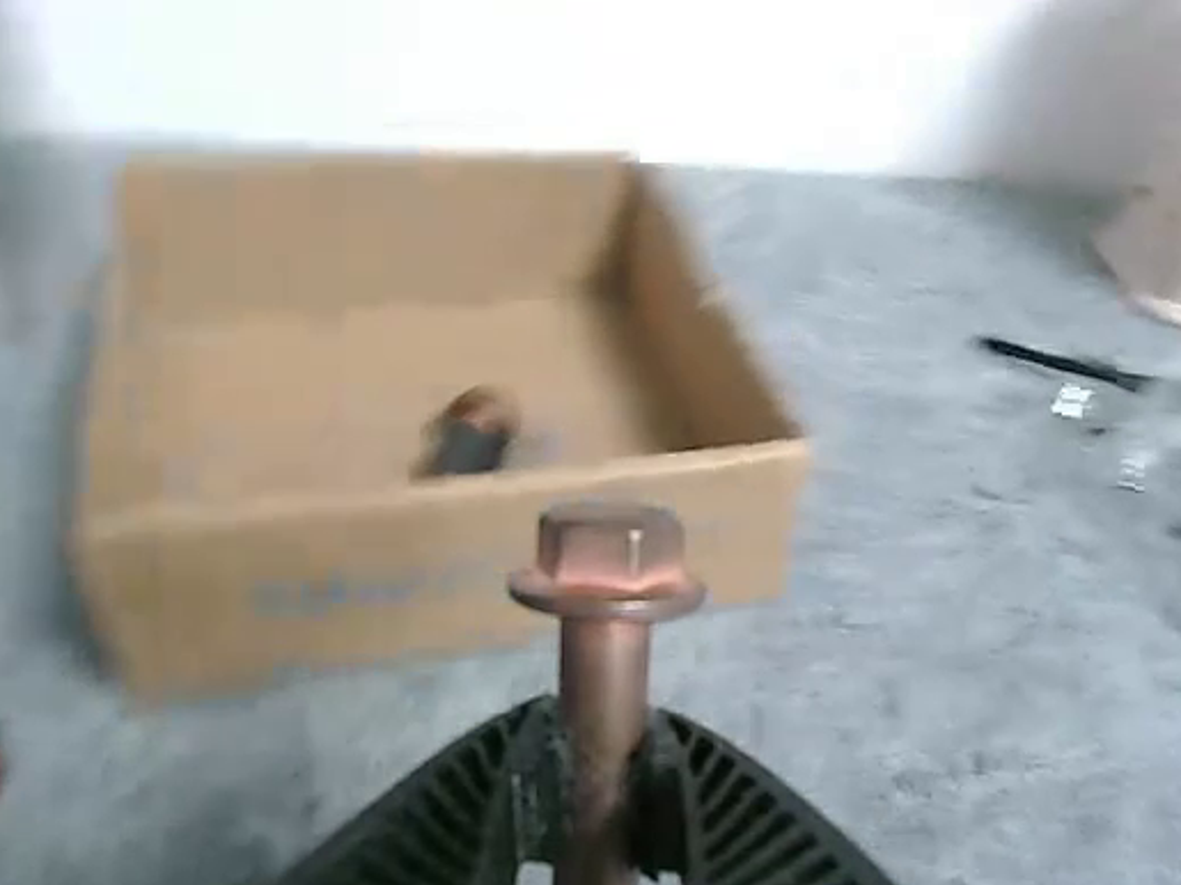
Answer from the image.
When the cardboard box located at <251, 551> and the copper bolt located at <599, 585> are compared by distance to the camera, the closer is the copper bolt.
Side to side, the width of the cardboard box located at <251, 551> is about 6 inches.
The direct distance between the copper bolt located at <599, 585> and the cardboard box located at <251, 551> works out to 5 inches.
